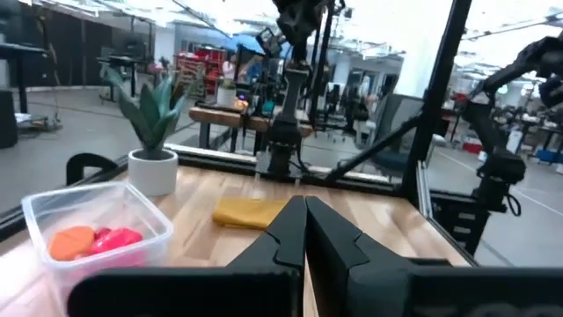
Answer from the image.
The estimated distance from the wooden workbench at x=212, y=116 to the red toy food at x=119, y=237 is 163.2 centimeters.
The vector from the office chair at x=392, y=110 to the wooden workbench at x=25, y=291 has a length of 349.2 centimeters.
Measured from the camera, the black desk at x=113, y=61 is 523.5 centimeters away.
